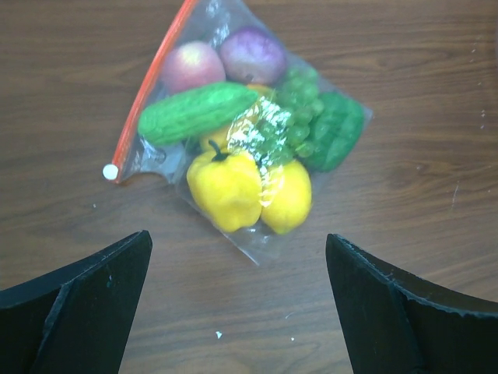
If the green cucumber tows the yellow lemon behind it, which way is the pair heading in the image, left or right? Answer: left
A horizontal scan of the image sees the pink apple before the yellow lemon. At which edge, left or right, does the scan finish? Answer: right
